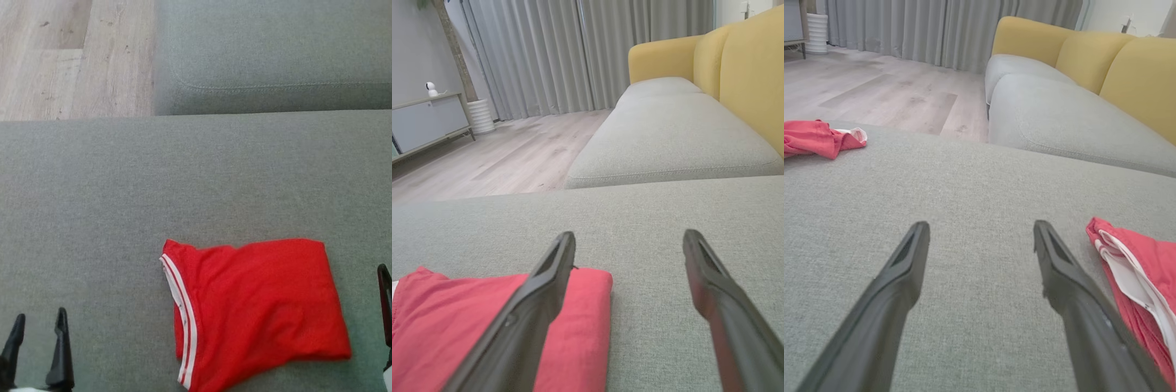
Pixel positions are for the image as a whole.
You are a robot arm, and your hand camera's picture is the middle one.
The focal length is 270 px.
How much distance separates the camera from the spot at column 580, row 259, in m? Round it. ~0.29 m.
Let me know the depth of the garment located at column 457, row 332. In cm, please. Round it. ~21 cm.
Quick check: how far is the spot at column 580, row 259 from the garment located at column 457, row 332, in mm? ~131 mm.
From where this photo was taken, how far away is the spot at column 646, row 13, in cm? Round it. ~320 cm.
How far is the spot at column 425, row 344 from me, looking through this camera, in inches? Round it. ~8 in.
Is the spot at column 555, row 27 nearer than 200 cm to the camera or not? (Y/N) N.
